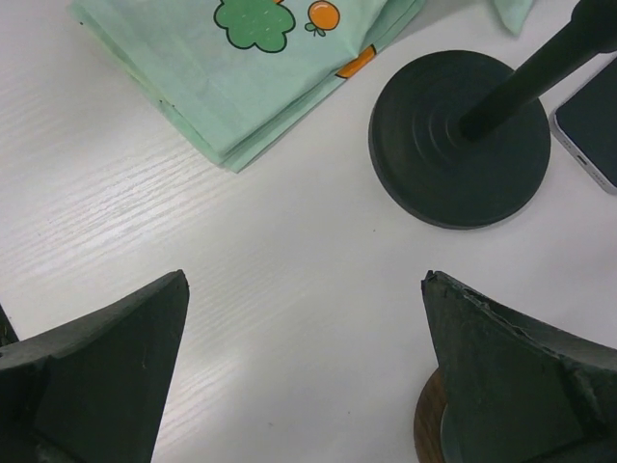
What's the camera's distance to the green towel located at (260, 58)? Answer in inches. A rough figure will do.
10 in from the camera.
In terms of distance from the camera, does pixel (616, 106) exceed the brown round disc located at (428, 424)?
yes
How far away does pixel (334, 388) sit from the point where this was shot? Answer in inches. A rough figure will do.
Approximately 9 in.
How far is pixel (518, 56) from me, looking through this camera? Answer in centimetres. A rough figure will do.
28 cm, roughly.
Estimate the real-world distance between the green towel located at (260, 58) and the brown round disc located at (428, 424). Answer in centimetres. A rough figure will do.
23 cm
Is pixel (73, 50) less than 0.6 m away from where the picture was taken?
yes
